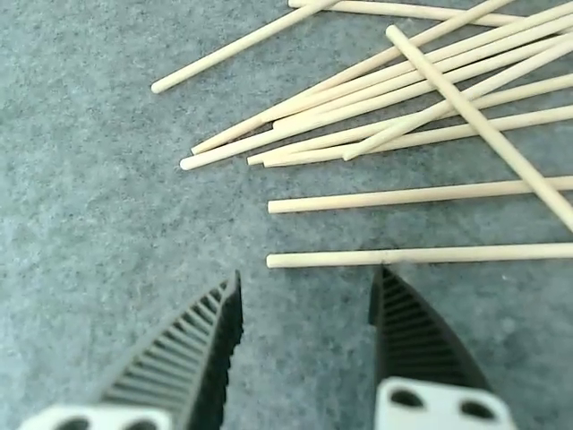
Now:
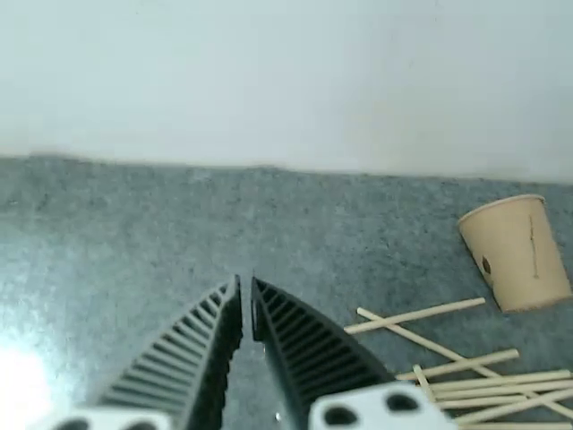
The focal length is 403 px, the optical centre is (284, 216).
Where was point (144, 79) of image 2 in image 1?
out of view
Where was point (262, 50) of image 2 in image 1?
out of view
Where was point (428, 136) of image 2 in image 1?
out of view
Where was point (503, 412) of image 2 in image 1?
[546, 55]
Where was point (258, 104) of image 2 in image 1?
out of view
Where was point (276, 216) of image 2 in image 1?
out of view
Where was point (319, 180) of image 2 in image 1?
out of view
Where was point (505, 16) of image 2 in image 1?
out of view
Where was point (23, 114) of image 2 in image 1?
out of view
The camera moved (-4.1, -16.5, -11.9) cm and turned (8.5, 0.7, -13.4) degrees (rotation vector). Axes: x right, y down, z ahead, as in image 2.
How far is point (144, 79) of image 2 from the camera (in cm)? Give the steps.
Same point in image 1: out of view, so can't triangulate
Depth by eye ~ 37.2 cm
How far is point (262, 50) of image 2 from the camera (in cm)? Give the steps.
Same point in image 1: out of view, so can't triangulate
Depth by eye ~ 33.3 cm
